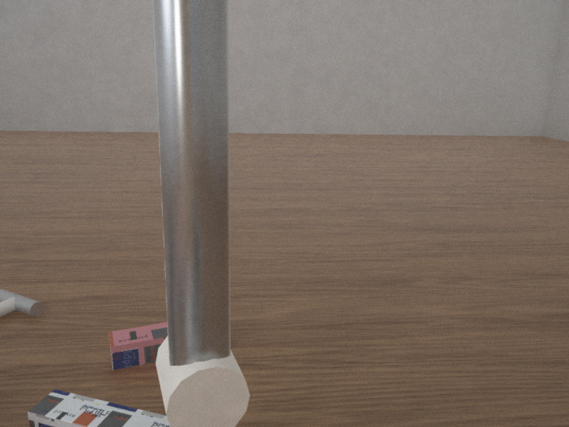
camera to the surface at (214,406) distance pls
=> 0.417 m
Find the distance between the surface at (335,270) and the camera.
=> 1.108 m
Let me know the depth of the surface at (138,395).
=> 0.658 m
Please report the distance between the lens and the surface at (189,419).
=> 0.411 m
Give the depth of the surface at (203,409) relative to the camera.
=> 0.414 m
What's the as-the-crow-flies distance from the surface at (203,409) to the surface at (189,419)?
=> 0.014 m
